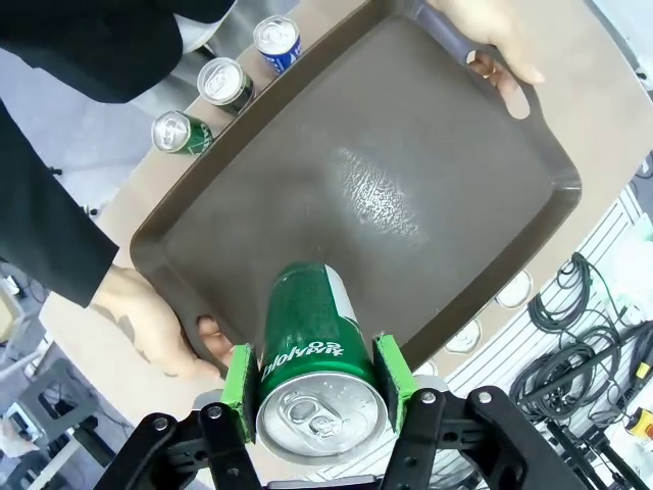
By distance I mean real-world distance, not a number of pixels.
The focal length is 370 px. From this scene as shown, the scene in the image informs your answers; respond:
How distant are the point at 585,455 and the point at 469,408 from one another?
100.9cm

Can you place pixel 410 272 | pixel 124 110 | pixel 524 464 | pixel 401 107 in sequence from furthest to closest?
pixel 124 110 → pixel 410 272 → pixel 401 107 → pixel 524 464

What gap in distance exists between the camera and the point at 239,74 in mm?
369

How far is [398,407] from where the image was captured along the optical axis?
111 millimetres

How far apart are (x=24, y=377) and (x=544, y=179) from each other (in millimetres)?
2518

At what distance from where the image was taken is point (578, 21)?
0.459 meters

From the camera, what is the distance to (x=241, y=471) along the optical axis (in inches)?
3.20

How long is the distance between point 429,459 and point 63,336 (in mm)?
745

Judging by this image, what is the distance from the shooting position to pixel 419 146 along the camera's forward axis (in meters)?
0.340

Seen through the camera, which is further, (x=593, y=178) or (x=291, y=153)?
(x=593, y=178)

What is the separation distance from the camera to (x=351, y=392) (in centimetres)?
11.9

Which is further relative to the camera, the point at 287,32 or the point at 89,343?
the point at 89,343

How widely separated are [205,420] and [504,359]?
2.560 feet

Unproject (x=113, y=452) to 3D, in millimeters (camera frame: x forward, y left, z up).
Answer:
(1651, 1207, -1172)

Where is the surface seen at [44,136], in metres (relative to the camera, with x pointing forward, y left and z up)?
(1.366, 1.351, 0.539)

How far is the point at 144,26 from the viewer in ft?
1.346

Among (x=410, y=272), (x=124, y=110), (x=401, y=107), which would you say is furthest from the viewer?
(x=124, y=110)

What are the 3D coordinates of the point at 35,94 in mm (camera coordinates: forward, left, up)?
(1327, 1445, 768)

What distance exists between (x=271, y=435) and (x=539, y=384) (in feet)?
2.645

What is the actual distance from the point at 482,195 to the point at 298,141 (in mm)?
189

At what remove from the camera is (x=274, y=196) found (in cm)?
35.4

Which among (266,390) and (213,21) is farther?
(213,21)

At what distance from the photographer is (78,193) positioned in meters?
1.413
